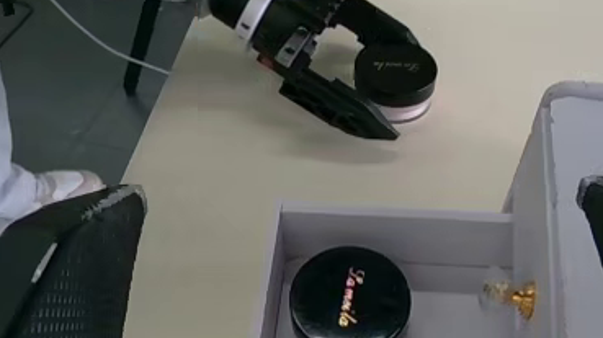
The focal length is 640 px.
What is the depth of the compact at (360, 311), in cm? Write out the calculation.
Actual size ≈ 5.1 cm
Edge pixels: (291, 311), (409, 311)
Size in the image = 409 - 291 = 118 px
Distance = focal length · actual size / size in the image = 640 · 5.1 / 118 = 27.7 cm
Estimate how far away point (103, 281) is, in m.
0.084
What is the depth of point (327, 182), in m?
0.378
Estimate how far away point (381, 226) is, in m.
0.301
